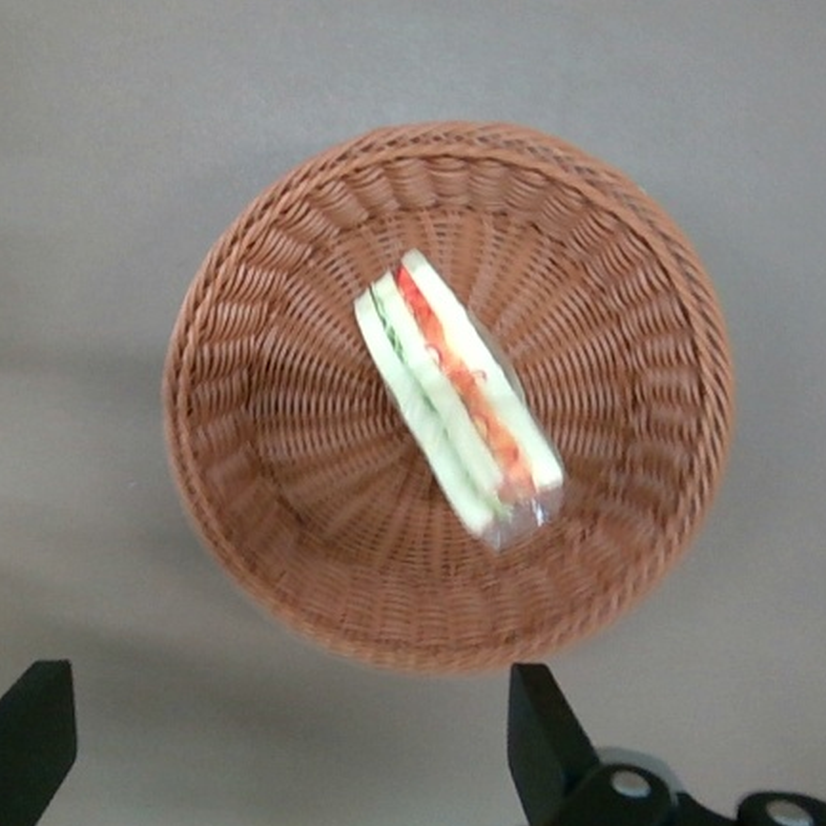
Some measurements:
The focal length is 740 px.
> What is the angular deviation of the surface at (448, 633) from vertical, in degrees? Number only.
34
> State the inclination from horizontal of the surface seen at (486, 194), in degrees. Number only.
60
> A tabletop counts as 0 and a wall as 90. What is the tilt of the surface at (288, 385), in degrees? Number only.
6
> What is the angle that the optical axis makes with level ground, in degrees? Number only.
78
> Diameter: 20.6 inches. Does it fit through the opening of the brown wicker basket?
No
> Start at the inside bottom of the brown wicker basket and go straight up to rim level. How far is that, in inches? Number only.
1.8
